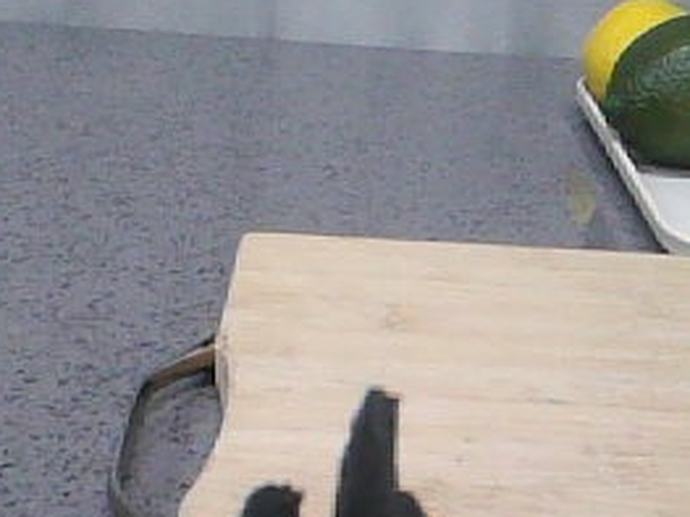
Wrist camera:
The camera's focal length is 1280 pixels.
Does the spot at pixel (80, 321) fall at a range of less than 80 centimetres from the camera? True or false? True
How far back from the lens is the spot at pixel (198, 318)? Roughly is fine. About 39 centimetres.
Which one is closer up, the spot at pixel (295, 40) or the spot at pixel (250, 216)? The spot at pixel (250, 216), I think.
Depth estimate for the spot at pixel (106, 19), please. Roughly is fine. Roughly 76 centimetres from the viewpoint.
